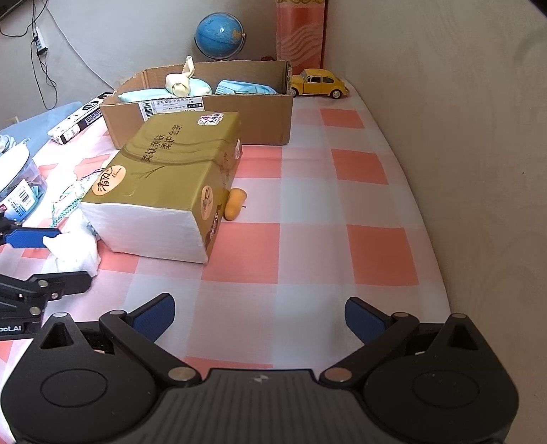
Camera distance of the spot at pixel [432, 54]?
The depth is 18.9 cm.

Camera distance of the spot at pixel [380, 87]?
The depth is 33.3 cm.

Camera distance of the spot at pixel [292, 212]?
The depth is 22.8 cm.

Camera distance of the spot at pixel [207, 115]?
The depth is 22.7 cm.

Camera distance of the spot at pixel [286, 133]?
The depth is 28.4 cm.

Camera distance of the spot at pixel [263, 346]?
The depth is 15.3 cm.

